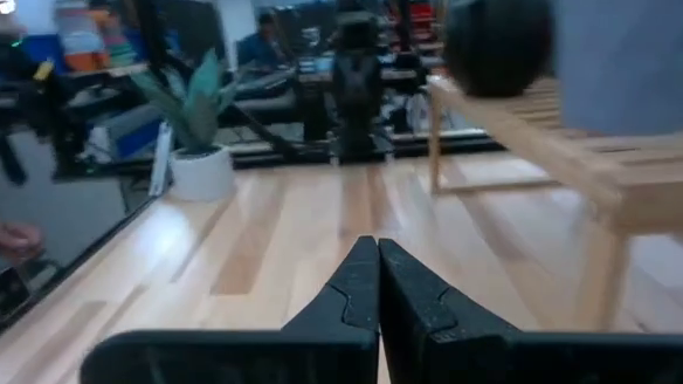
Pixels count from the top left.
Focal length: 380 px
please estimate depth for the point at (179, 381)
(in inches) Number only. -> 1.4
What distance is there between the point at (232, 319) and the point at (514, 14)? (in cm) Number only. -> 39.2
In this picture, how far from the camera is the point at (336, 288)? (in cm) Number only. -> 7.3
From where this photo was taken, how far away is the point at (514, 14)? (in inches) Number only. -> 13.7
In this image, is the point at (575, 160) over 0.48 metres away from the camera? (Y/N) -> N
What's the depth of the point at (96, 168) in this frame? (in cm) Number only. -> 84.7
